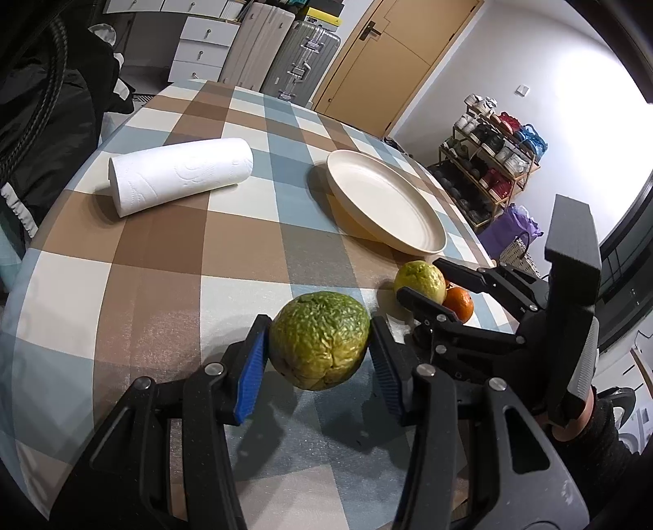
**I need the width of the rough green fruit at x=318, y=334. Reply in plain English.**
A grasp on the rough green fruit at x=318, y=334 requires a jaw opening of about 42 mm.

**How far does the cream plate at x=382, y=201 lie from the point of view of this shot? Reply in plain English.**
As far as I can tell, the cream plate at x=382, y=201 is 339 mm from the camera.

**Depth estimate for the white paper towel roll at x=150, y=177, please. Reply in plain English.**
The estimated depth of the white paper towel roll at x=150, y=177 from the camera is 136 mm.

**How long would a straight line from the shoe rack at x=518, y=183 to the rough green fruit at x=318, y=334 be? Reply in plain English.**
Taking depth into account, the shoe rack at x=518, y=183 and the rough green fruit at x=318, y=334 are 1775 mm apart.

